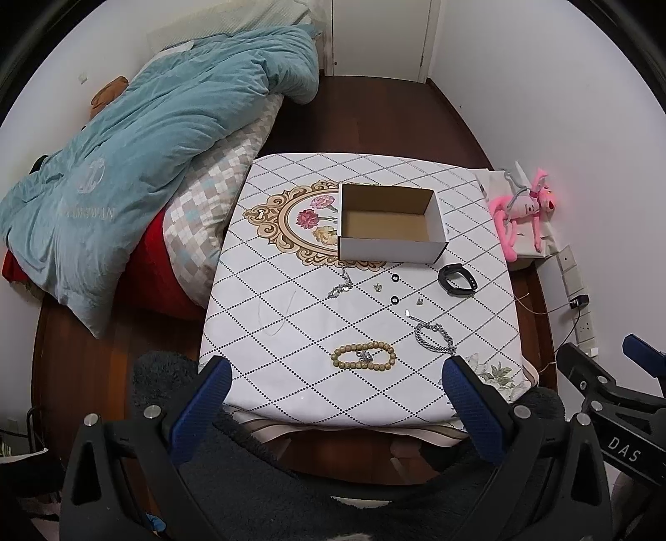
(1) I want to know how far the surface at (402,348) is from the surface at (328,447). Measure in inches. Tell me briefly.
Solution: Estimated: 20.9 inches.
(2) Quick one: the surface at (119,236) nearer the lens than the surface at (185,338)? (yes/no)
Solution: Yes
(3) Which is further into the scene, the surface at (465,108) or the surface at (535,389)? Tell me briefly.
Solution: Farther: the surface at (465,108)
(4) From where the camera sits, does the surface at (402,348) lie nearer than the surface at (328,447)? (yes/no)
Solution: Yes
